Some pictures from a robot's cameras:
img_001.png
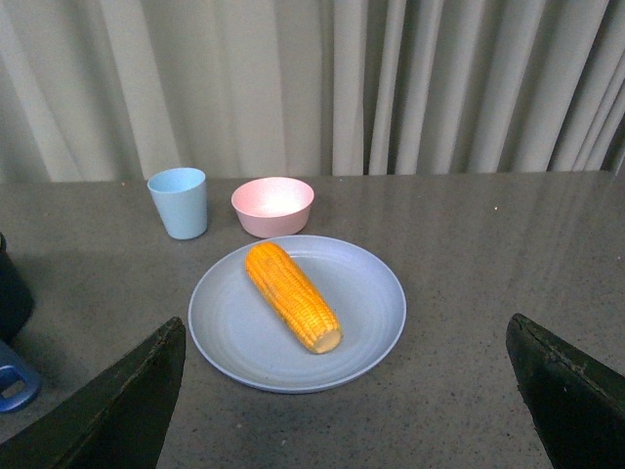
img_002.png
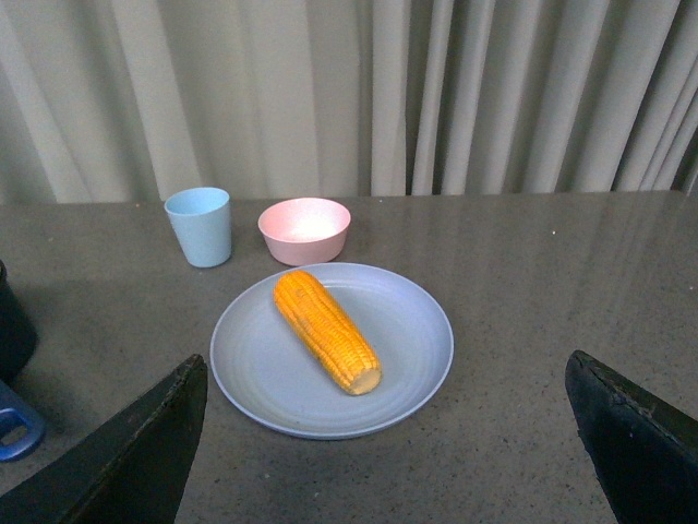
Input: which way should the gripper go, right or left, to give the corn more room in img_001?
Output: right
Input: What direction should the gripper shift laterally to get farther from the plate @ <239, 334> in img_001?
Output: right
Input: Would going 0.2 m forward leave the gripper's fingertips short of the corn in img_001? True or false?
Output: true
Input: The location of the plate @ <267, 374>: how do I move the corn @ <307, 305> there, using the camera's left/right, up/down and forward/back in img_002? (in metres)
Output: left: 0.034, then down: 0.061, then back: 0.015
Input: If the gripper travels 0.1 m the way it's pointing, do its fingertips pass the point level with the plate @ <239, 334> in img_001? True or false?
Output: false
